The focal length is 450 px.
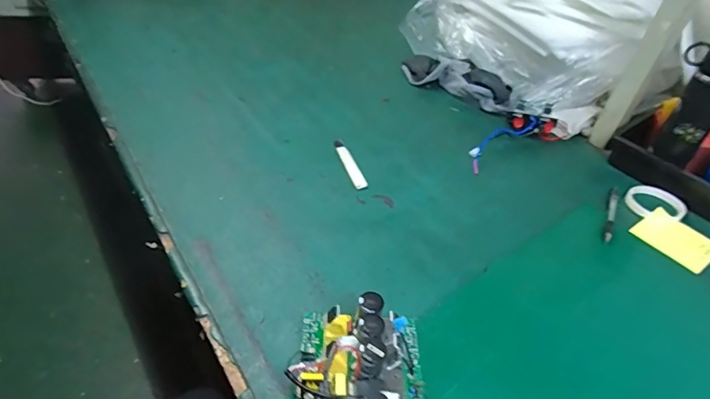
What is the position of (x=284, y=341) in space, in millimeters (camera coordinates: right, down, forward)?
(-85, 170, 535)

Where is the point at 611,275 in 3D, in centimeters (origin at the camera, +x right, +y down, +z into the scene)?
(37.2, 11.1, 65.1)

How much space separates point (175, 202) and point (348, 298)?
0.321 m

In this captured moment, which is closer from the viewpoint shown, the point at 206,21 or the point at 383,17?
the point at 206,21

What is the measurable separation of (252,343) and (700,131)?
782 millimetres

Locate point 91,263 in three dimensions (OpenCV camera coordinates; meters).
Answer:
(-0.922, 0.223, 1.569)

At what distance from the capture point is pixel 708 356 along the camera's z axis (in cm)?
56.6

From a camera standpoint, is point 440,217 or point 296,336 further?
point 440,217

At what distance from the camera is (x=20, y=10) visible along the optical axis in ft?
6.381

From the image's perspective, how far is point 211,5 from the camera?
1.281 m

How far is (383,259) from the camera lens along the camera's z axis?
25.41 inches

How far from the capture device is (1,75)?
216.8 cm

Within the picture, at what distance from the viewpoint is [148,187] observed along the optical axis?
0.715 m

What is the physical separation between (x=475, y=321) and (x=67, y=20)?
1244 mm

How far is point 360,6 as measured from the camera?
4.518ft

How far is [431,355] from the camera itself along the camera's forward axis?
540 millimetres

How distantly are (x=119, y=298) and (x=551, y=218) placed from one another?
123.6 centimetres

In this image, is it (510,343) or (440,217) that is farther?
(440,217)

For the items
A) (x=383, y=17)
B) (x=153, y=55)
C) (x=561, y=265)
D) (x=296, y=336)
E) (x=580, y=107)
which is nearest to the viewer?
(x=296, y=336)

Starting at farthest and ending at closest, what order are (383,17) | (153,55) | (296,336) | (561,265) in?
(383,17) > (153,55) > (561,265) > (296,336)

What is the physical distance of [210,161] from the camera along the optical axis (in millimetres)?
793

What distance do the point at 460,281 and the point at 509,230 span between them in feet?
0.455
